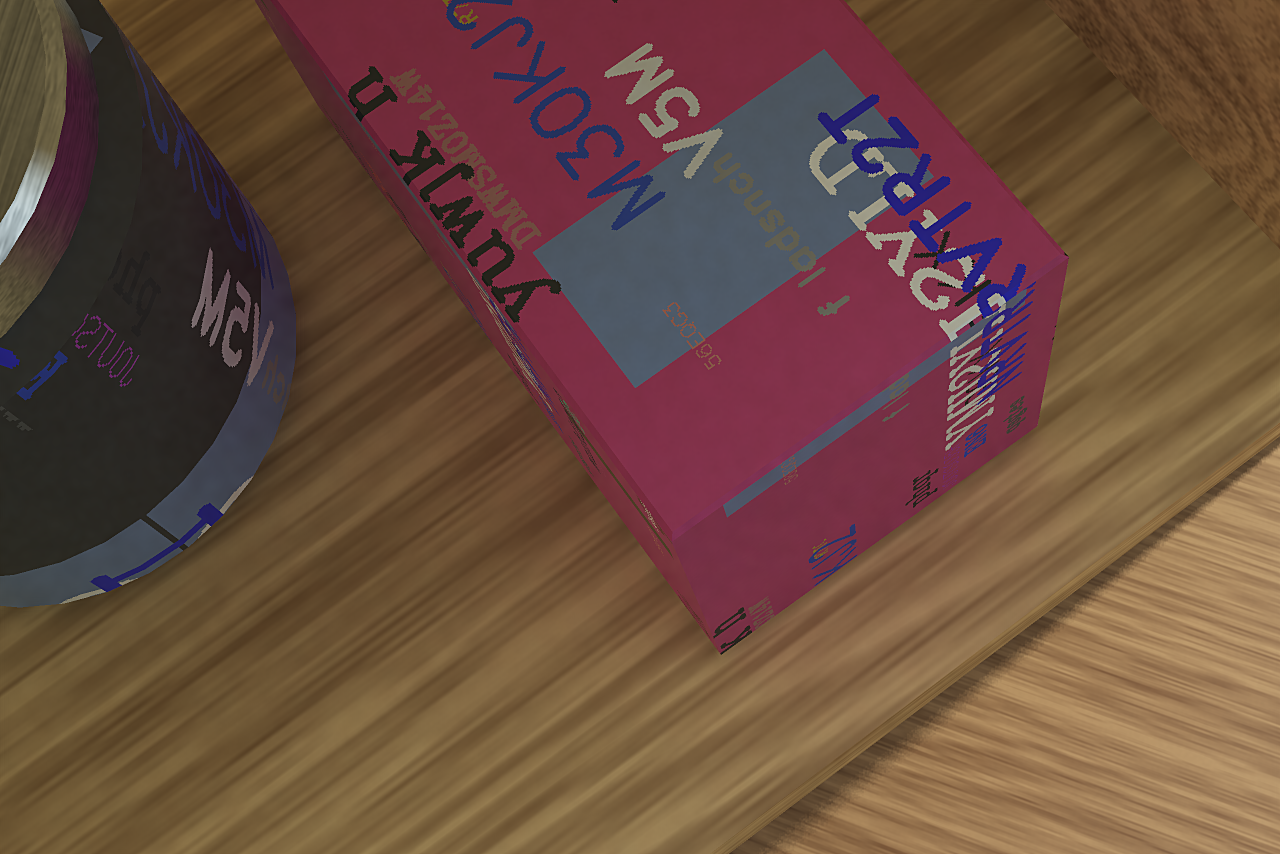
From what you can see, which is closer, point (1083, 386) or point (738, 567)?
point (738, 567)

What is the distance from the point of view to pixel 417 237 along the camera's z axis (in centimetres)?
34.7

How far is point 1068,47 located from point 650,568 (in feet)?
0.384

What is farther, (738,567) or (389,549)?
(389,549)

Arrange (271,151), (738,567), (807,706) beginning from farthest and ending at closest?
(271,151), (807,706), (738,567)

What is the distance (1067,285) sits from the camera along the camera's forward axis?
339 millimetres

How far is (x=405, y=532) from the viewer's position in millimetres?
340

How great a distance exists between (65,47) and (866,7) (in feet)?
0.499

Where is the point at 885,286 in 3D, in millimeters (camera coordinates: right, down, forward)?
(32, -18, 265)

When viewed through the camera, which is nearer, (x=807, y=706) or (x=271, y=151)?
(x=807, y=706)

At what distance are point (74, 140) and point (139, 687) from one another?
11.0cm

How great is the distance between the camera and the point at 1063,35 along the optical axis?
0.353 m

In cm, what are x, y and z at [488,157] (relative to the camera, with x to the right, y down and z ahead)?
(-2.1, -3.7, 27.9)

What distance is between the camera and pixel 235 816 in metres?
0.329

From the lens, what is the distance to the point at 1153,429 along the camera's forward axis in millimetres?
329

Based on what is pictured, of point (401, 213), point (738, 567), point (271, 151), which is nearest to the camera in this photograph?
point (738, 567)

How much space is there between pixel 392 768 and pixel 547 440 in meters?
0.060

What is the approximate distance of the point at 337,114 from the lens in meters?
0.326

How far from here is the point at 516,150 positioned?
0.914ft

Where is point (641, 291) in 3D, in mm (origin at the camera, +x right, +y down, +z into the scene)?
(0, -18, 270)

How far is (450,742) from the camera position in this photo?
1.077 feet

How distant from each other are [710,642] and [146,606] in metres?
0.096

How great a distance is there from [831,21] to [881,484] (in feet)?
0.225
